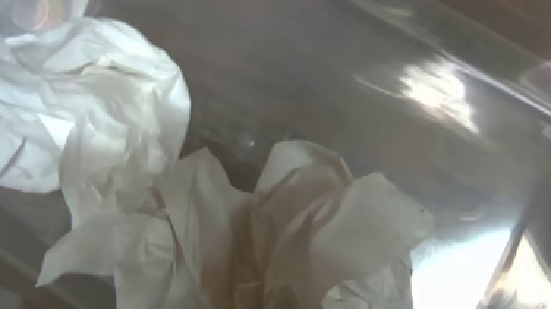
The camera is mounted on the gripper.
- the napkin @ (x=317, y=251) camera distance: 9 centimeters
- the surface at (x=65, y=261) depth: 15 centimeters
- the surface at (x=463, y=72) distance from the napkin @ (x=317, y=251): 16 centimeters
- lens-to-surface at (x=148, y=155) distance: 18 centimeters
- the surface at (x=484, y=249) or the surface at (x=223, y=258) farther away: the surface at (x=484, y=249)
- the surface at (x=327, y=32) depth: 22 centimeters
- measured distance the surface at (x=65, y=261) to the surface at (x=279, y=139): 10 centimeters
